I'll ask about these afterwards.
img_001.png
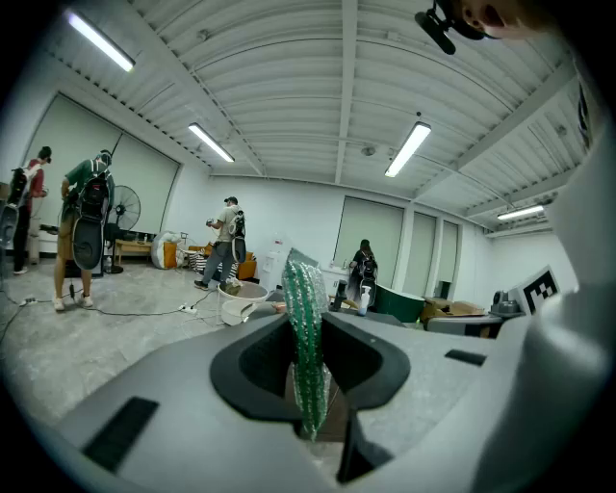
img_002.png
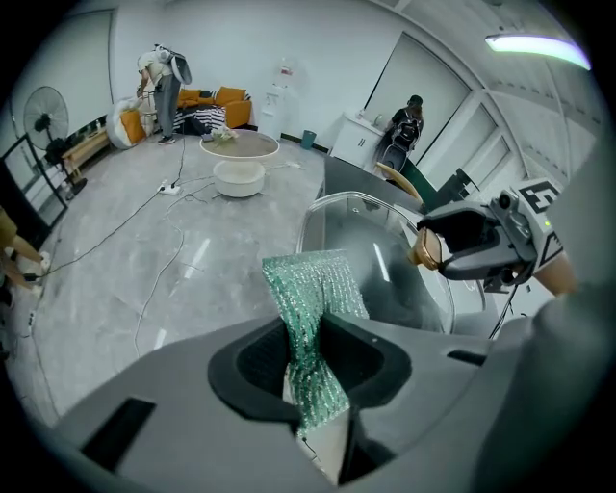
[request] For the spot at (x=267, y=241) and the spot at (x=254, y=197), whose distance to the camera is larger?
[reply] the spot at (x=254, y=197)
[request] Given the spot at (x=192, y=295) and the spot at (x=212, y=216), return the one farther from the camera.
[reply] the spot at (x=212, y=216)
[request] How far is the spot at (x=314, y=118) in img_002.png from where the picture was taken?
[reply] 2.0 meters
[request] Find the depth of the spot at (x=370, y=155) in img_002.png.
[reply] 2.0 meters
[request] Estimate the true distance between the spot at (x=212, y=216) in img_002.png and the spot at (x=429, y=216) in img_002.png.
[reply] 1.3 meters
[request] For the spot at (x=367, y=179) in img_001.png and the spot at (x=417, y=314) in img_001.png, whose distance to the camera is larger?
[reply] the spot at (x=367, y=179) in img_001.png
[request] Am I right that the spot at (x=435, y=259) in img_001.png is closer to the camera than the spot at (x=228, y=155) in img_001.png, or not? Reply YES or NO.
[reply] NO
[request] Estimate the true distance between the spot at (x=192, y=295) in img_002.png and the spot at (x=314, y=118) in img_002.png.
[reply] 2.9 meters
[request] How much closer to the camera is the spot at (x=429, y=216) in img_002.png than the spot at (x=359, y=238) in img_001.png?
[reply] 3.2 meters
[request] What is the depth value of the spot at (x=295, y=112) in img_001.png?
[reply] 1.6 meters
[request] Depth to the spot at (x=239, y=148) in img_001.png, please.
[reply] 2.4 meters
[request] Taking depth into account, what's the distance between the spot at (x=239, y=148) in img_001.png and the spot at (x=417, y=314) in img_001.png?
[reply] 5.0 meters
